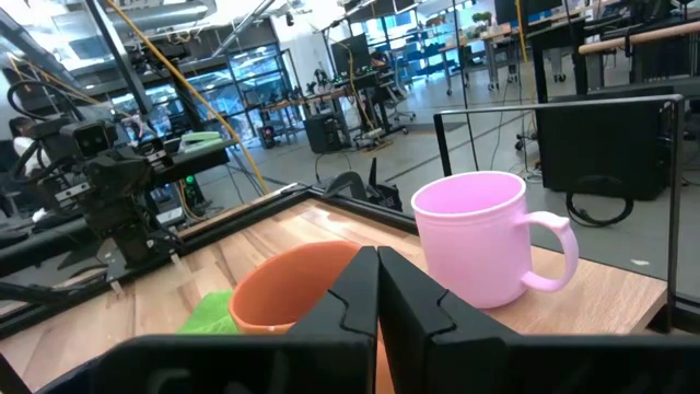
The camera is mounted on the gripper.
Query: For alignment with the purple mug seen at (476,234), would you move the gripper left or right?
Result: Right
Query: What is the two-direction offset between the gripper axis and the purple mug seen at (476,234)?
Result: Right by 0.078 m, down by 0.052 m
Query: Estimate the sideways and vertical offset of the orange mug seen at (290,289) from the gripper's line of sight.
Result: Left by 0.051 m, down by 0.090 m
